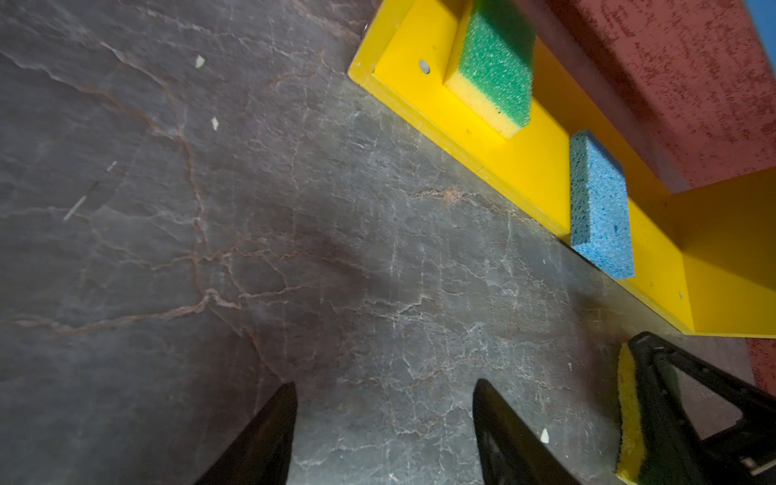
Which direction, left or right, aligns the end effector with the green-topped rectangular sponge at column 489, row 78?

Right

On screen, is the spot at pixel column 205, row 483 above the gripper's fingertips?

No

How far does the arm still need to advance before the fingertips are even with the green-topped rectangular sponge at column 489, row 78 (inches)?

6.1 inches

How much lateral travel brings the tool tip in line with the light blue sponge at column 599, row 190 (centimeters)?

Right 20.1 centimeters

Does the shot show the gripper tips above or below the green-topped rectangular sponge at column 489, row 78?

Below

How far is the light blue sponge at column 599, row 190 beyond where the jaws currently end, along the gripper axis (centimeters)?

18.1 centimeters

